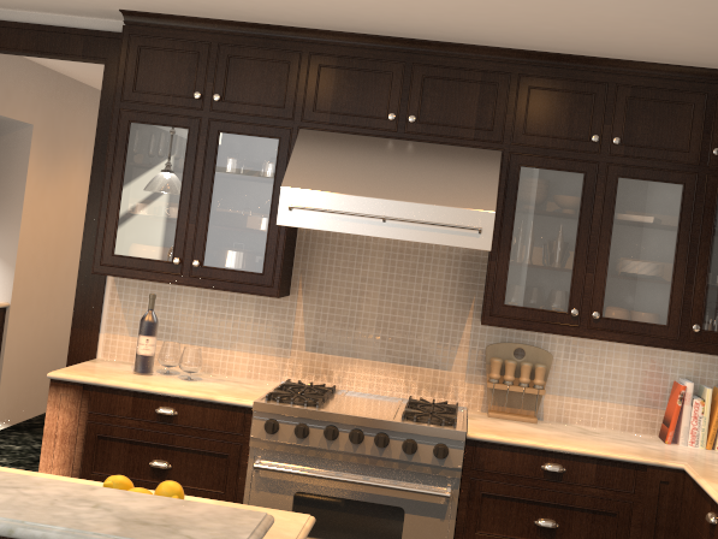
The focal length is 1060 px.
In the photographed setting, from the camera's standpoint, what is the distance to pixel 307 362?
17.0 ft

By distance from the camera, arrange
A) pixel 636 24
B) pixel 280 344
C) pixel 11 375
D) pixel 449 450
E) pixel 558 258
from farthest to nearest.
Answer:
pixel 11 375 → pixel 280 344 → pixel 558 258 → pixel 449 450 → pixel 636 24

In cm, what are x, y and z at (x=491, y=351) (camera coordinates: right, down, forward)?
(62, 39, 504)

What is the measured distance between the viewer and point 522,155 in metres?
4.77

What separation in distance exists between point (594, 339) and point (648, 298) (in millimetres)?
411

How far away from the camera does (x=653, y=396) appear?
198 inches

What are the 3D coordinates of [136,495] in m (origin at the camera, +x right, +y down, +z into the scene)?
(-0.45, 0.45, 2.16)

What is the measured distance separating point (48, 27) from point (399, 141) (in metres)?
1.93

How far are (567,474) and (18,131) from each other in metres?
4.73

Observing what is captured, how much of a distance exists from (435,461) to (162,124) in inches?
78.1

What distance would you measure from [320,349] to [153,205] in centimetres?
106

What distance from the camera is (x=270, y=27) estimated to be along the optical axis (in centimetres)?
487

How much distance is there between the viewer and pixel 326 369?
204 inches

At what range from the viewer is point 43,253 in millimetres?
7876

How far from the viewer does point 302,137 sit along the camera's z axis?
483 centimetres

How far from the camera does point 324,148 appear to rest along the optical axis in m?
4.78

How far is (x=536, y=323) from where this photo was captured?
15.7 ft

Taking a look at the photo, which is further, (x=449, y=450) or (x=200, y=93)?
(x=200, y=93)

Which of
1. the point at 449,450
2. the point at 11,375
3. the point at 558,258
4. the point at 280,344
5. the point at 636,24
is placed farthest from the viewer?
the point at 11,375

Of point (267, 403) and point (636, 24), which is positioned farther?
point (267, 403)

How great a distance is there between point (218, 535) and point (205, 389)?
282 centimetres

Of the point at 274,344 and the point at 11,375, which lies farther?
the point at 11,375

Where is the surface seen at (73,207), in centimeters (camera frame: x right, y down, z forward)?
(-225, -49, 834)
